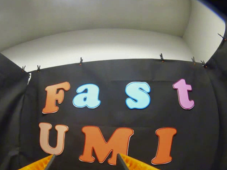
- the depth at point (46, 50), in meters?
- Depth: 2.051 meters.
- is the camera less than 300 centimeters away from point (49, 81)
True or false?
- true
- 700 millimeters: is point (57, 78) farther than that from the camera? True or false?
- true
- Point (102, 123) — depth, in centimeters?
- Depth: 77.8 centimeters.
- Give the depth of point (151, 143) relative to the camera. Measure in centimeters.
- Roughly 66.0 centimeters.
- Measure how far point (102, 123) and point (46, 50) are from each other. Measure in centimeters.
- It comes to 212.5 centimeters.
